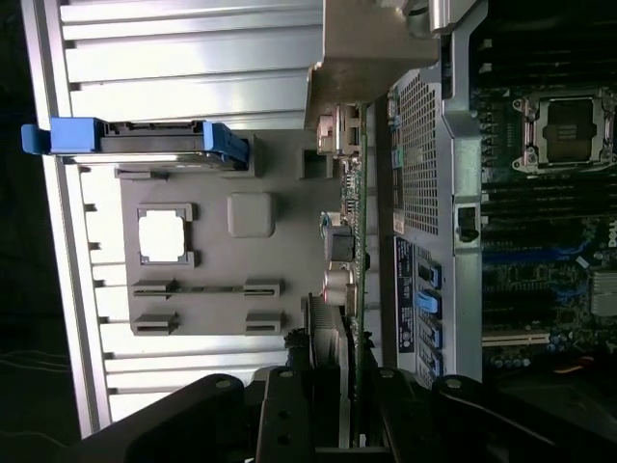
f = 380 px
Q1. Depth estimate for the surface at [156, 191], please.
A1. 37.9 cm

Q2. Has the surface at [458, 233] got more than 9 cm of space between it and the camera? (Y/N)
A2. Y

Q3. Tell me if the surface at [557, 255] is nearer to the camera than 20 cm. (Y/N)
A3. N

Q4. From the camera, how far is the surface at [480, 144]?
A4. 21.2 cm

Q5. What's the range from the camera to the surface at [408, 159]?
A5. 30.7 cm

